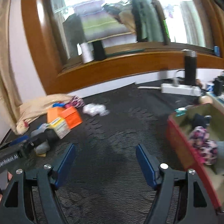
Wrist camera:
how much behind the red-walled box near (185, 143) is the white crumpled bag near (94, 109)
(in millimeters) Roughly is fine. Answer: 215 mm.
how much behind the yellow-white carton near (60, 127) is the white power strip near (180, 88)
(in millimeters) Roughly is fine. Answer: 78 mm.
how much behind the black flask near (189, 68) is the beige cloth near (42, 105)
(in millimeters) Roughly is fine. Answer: 126 mm.
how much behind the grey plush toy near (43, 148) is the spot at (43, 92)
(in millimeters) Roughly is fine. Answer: 260 mm.
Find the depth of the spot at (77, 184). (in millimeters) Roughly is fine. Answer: 176 mm.
